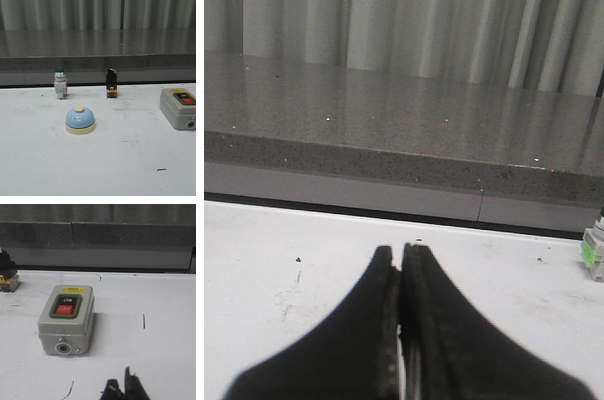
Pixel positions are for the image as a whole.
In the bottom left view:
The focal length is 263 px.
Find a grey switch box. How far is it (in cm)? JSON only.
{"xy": [66, 318], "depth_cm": 31.0}
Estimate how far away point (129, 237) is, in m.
0.476
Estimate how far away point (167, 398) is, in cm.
28.1
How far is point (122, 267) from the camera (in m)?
0.530
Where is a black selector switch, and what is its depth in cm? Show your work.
Location: (4, 270)
Opposite edges: (2, 249), (8, 292)
Size in pixels = √((8 - 2)² + (292 - 249)²) = 43 px
Real size ≈ 7.1 cm
Distance = focal length · real size / size in pixels = 263 · 7.1 / 43 = 43.4 cm
